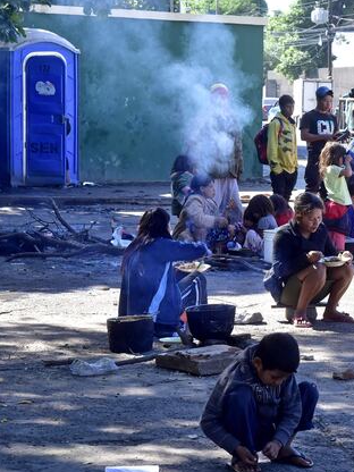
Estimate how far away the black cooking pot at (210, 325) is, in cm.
769.1
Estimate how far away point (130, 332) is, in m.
7.67
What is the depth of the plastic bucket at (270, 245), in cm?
1178.1
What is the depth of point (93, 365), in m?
7.09
